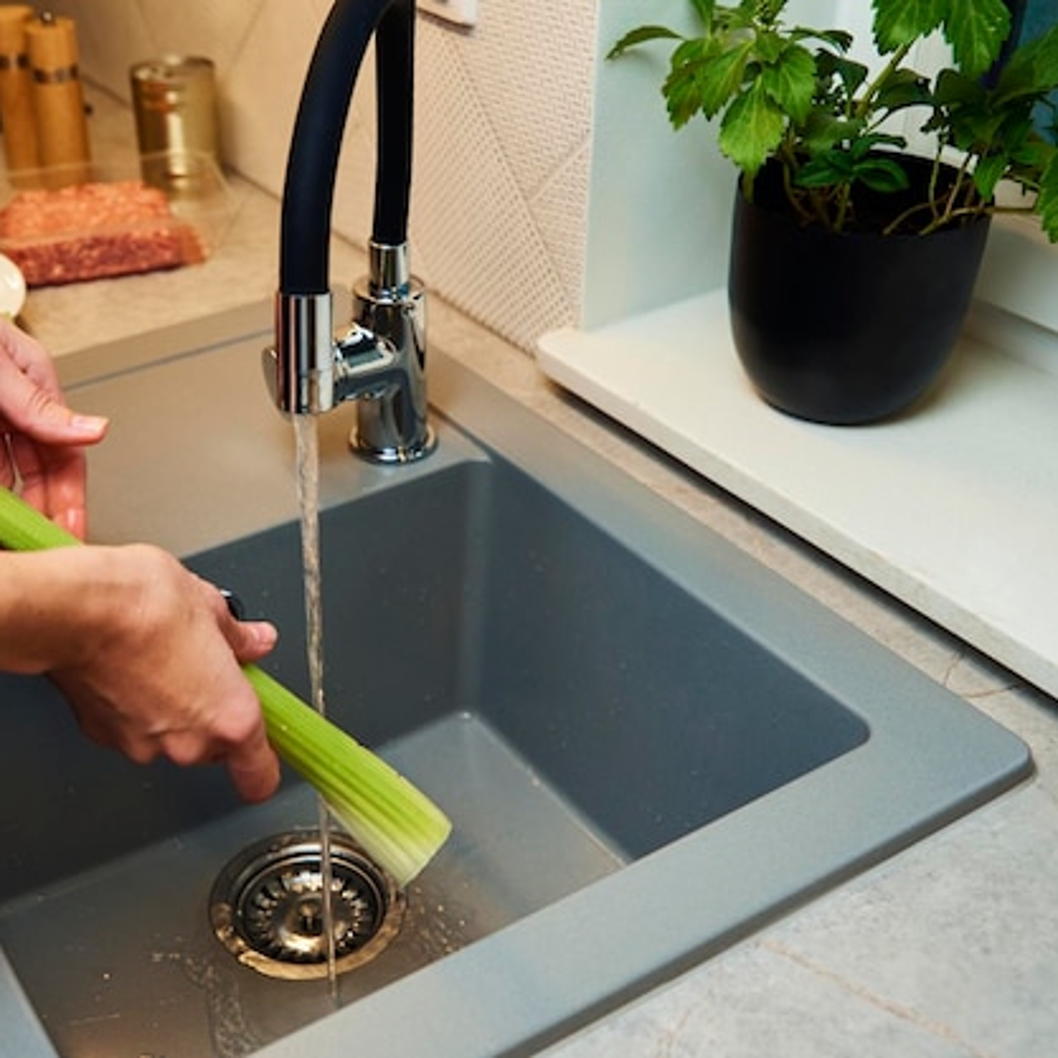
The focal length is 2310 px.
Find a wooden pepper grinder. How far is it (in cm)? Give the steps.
Pixel: (59, 97)
Edge pixels: (46, 13), (69, 181)
Span in pixels = √((69 - 46)² + (181 - 13)²) = 170 px
Real span ≈ 13.2 cm
Distance from the camera = focal length × real span / span in pixels = 2310 × 13.2 / 170 = 179.4 cm
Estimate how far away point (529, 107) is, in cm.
148.3
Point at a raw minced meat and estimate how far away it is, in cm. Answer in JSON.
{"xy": [92, 232], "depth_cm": 169.9}
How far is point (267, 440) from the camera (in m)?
1.490
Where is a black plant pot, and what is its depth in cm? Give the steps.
Pixel: (846, 310)
Edge pixels: (729, 298), (962, 320)
Span in pixels = √((962 - 729)² + (320 - 298)²) = 234 px
Real span ≈ 13.7 cm
Distance from the camera = focal length × real span / span in pixels = 2310 × 13.7 / 234 = 135.2 cm
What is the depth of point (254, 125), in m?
1.795
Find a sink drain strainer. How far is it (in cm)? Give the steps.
Pixel: (295, 907)
Edge pixels: (209, 904), (404, 907)
Span in pixels = √((404 - 209)² + (907 - 904)²) = 195 px
Real span ≈ 12.0 cm
Distance from the camera = focal length × real span / span in pixels = 2310 × 12.0 / 195 = 142.2 cm
